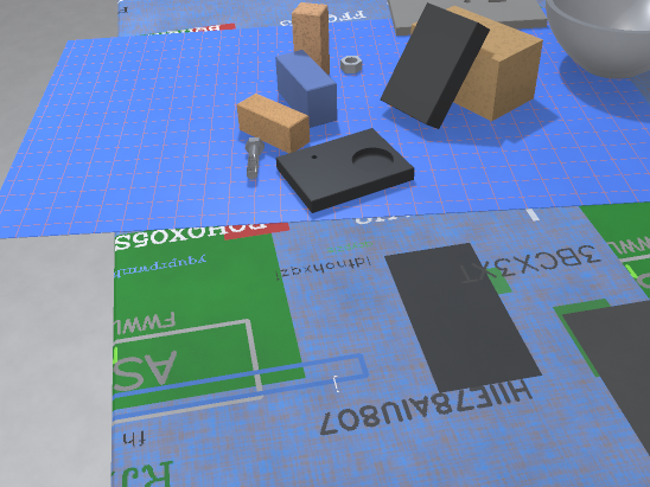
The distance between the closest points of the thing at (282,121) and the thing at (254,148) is 0.008 m.
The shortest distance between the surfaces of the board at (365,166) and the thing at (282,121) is 0.010 m.
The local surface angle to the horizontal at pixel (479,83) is 90°.
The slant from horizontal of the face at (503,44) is 0°.
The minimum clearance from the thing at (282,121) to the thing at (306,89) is 0.014 m.
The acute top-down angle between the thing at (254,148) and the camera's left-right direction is 89°.
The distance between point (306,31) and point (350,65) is 0.056 m.
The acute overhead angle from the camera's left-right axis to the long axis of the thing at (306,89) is 65°.
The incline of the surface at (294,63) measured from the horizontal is 0°.
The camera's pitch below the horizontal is 41°.
